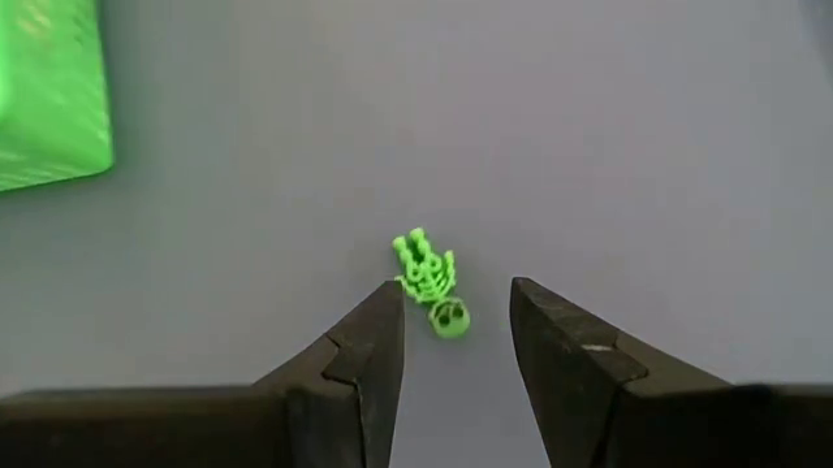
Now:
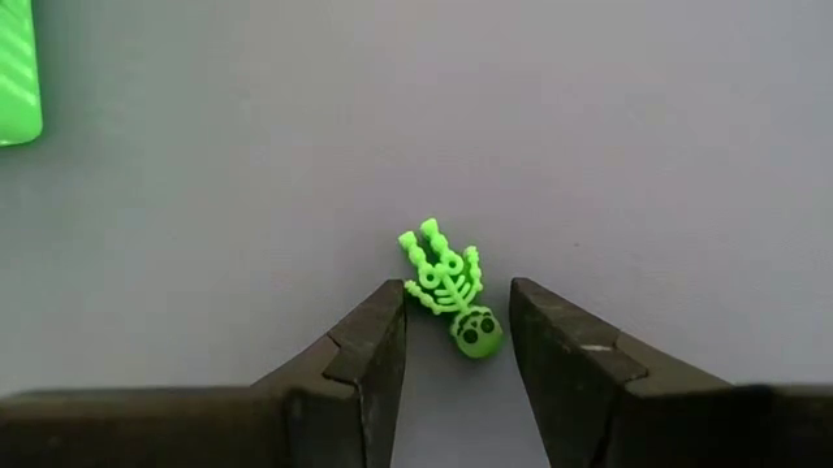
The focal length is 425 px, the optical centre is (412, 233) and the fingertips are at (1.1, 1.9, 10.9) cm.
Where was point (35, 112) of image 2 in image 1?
[111, 149]
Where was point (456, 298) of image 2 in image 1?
[434, 290]
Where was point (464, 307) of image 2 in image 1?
[440, 297]
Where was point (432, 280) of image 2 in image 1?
[417, 275]
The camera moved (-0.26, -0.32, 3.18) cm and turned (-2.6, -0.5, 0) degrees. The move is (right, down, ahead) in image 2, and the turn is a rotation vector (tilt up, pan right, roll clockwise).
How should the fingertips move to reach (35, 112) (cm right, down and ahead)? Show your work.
In image 1: (111, 149)
Lens distortion: small
Without the rotation = (111, 149) rotated by (2.6, 0.5, 0) degrees = (114, 129)
Shift in x = 114 − 35 = 79 px
Pixels from centre = 114 − 412 = -298 px
Depth = (focal length × move right − pixels from centre × move ahead) ÷ shift = (425 × (-0.26) − (-298) × 3.18) ÷ 79 = (-110.5 − (-947.64)) ÷ 79 = 837.14 ÷ 79 = 10.6 cm
Right of the camera = (x − centre x) × depth ÷ focal length = (35 − 412) × 10.6 ÷ 425 = -9.4 cm
Down from the camera = (y − centre y) × depth ÷ focal length = (112 − 233) × 10.6 ÷ 425 = -3.0 cm
Offset = (right, down, depth) − fingertips = (-9.4, -3.0, 10.6) − (1.1, 1.9, 10.9) = (-10.5, -4.9, -0.3) cm
Would the fingertips close on that exact spot? no
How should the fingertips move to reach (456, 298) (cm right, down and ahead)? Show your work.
In image 1: (434, 290)
Lens distortion: small
Without the rotation = (434, 290) rotated by (2.6, 0.5, 0) degrees = (438, 270)
Shift in y = 270 − 298 = -28 px
Pixels from centre = 270 − 233 = 37 px
Depth = (focal length × move down − pixels from centre × move ahead) ÷ shift = (425 × (-0.32) − 37 × 3.18) ÷ (-28) = (-136 − 117.66) ÷ (-28) = -253.66 ÷ (-28) = 9.1 cm
Right of the camera = (x − centre x) × depth ÷ focal length = (456 − 412) × 9.1 ÷ 425 = 0.9 cm
Down from the camera = (y − centre y) × depth ÷ focal length = (298 − 233) × 9.1 ÷ 425 = 1.4 cm
Offset = (right, down, depth) − fingertips = (0.9, 1.4, 9.1) − (1.1, 1.9, 10.9) = (-0.2, -0.5, -1.8) cm
Would the fingertips close on that exact spot? maybe
